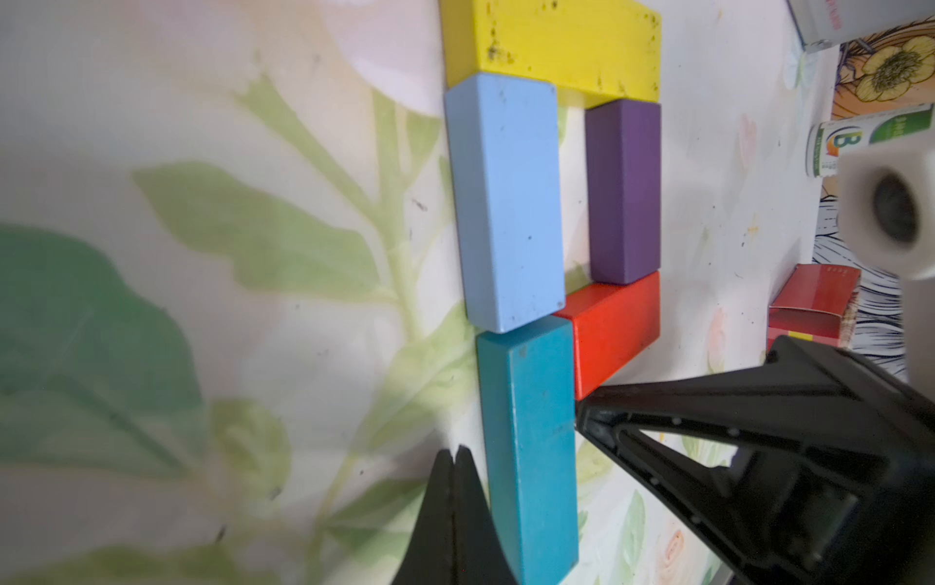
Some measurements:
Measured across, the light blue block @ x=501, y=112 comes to 0.031 metres.
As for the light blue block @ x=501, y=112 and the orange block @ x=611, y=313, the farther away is the orange block.
